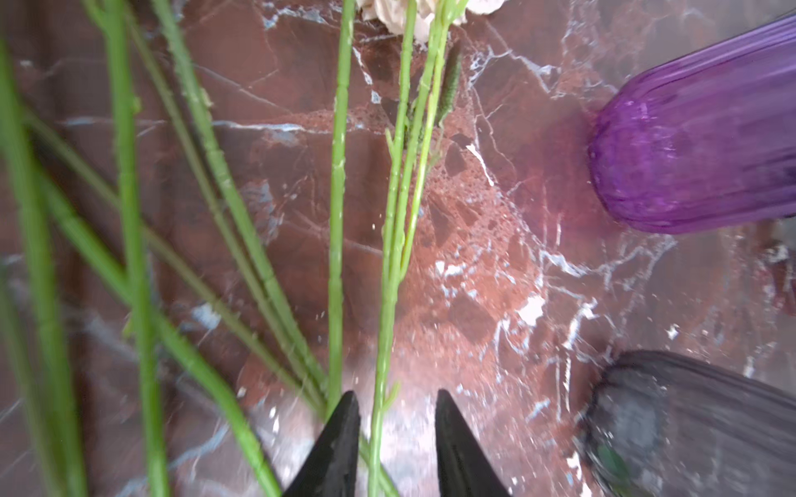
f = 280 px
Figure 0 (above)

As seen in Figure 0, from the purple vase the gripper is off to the left.
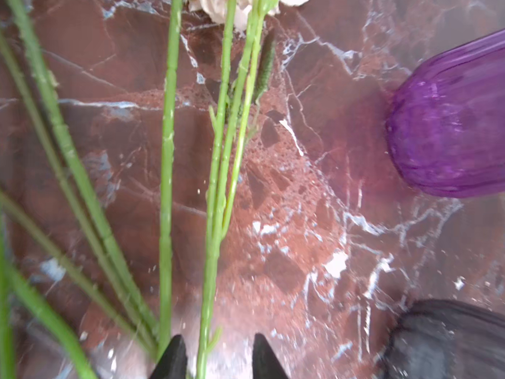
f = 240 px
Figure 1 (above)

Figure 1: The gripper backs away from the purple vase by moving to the left.
